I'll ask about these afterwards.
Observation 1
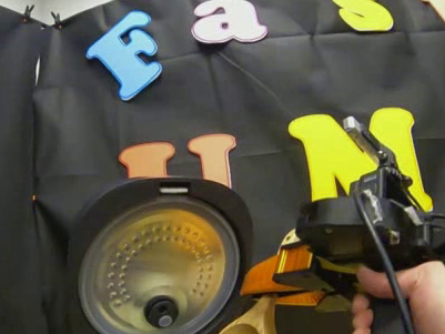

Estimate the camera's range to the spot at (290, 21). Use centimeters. About 91.9 cm from the camera.
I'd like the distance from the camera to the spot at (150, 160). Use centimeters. I'd estimate 90.8 cm.
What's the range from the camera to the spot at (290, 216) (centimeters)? Depth: 79.8 cm.
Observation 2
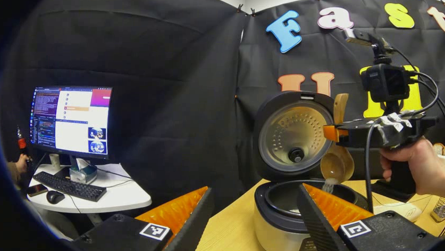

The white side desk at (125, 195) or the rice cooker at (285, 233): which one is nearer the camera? The rice cooker.
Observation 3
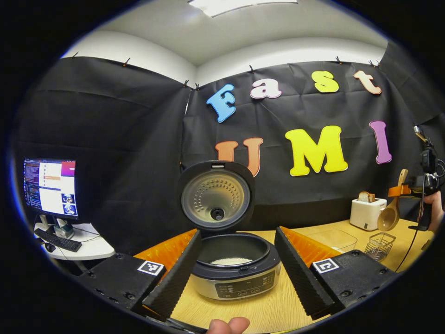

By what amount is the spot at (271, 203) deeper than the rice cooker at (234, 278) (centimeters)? Just about 54.6 cm.
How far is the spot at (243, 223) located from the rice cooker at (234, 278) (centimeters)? Straight line: 23.6 cm.
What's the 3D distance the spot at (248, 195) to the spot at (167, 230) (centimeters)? The distance is about 72.4 cm.
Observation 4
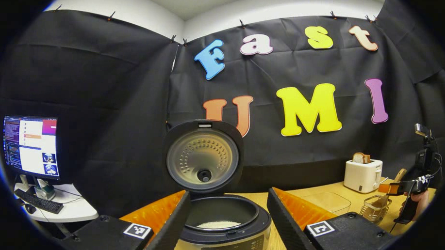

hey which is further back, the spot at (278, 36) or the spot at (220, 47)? The spot at (220, 47) is further away.
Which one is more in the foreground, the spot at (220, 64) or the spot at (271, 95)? It looks like the spot at (271, 95) is nearer.
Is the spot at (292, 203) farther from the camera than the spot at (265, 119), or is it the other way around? The spot at (265, 119), by depth.
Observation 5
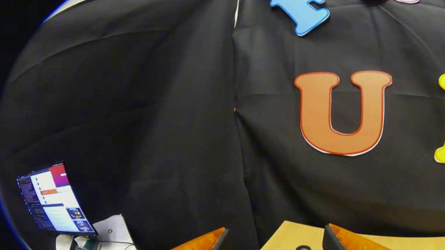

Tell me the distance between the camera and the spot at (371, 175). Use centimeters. Roughly 37.7 cm.
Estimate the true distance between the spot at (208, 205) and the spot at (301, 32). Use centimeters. 85.2 cm or so.
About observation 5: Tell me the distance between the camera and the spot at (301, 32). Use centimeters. The depth is 53.0 cm.
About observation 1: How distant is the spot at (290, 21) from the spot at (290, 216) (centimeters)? About 59.6 cm, straight-line.
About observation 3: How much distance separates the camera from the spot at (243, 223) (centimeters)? Around 41.0 cm.
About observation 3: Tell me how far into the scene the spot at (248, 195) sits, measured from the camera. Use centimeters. About 40.1 cm from the camera.
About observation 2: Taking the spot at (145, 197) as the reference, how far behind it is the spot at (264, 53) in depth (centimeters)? I'd say 48.2 cm.
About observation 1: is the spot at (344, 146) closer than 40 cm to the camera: no
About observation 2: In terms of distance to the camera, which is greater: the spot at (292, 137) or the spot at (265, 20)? It's the spot at (265, 20).
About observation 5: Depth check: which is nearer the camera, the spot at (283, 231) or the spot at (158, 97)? That's the spot at (283, 231).
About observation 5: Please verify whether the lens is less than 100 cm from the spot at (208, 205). yes
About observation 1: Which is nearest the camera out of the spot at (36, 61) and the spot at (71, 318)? The spot at (71, 318) is in front.
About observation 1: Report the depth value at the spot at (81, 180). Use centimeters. The spot at (81, 180) sits about 89.4 cm away.
